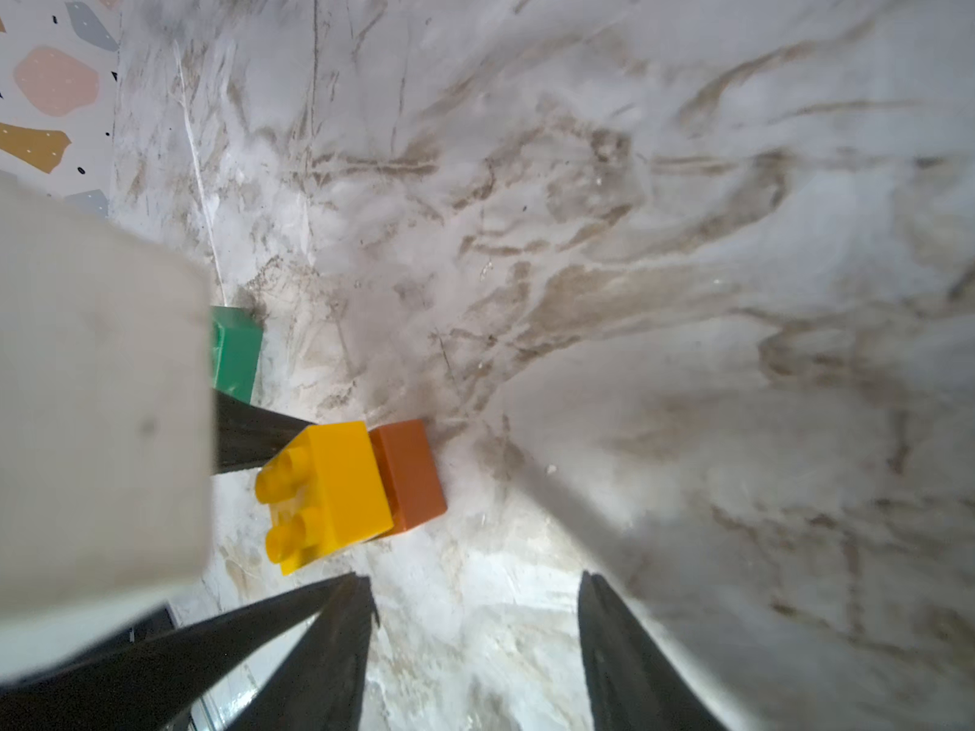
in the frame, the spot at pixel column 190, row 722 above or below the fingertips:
below
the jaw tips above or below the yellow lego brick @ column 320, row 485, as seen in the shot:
below
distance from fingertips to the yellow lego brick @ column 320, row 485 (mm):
49
